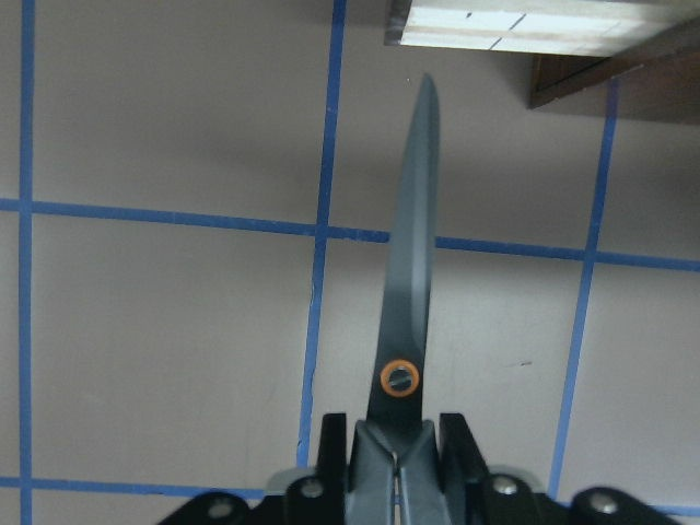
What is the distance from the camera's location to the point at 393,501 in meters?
0.137

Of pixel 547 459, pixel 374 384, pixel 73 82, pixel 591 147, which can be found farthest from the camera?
pixel 547 459

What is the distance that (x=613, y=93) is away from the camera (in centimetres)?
34.1

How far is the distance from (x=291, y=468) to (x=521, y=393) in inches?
8.68

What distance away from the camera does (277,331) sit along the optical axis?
17.29 inches

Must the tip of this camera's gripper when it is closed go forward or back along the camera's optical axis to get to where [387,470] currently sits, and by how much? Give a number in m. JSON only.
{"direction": "back", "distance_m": 0.021}

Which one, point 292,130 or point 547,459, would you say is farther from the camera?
point 547,459

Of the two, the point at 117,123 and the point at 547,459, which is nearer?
the point at 117,123

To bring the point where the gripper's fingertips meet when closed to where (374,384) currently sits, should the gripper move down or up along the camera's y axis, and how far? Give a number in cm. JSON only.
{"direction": "up", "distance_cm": 2.3}

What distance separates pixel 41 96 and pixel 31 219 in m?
0.098

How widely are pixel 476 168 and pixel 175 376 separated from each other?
1.033 ft

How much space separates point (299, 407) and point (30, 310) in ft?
0.791

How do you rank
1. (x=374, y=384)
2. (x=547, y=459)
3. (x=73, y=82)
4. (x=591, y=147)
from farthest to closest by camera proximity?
(x=547, y=459), (x=591, y=147), (x=73, y=82), (x=374, y=384)

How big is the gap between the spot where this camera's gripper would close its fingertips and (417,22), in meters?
0.212

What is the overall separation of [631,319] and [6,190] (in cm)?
54.8

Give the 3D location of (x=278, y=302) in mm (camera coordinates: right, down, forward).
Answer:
(-66, 35, 436)

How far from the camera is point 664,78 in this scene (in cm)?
29.1

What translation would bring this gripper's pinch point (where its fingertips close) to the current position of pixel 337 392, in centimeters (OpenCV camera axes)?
(-2.7, 5.8, 29.0)

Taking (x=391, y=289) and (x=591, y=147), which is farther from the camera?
(x=591, y=147)

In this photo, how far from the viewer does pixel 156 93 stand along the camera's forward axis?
1.326ft

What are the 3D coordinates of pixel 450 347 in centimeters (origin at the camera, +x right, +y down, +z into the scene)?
(8.5, 7.6, 45.2)

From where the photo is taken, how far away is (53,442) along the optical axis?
44.0 cm

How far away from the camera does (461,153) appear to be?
1.404ft

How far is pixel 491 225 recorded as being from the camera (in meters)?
0.439

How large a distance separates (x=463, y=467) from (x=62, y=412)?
42.6 centimetres

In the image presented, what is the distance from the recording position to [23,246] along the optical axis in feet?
1.359

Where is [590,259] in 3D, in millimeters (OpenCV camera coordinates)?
(209, -2, 450)
